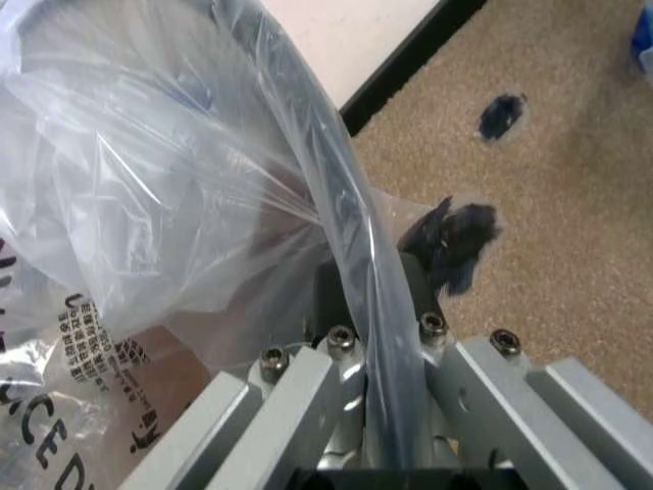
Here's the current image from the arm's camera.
Along the camera's viewing axis, pixel 356,75 is 47.9cm out.
In this image, the depth of pixel 594,204 is roughly 34.8cm.
The distance from pixel 609,361 to pixel 356,75 is 38.8cm.
The photo places pixel 490,29 at a depth of 46.1cm.
A string stretched from pixel 490,29 to pixel 445,196 would measure 19.6cm.
